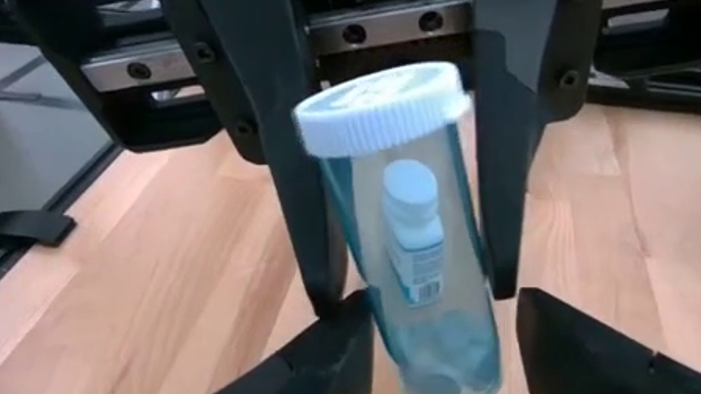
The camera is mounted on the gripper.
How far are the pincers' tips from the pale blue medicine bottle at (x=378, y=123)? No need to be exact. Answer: 0.05 m
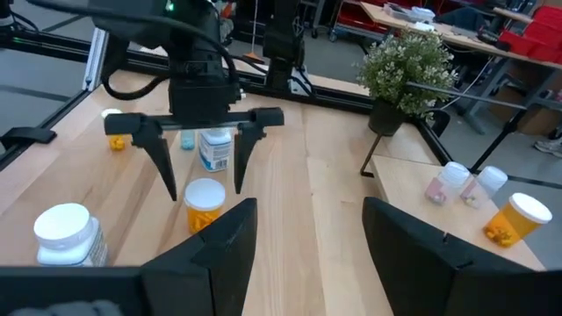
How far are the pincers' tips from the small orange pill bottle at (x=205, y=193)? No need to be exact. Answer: 0.23 m
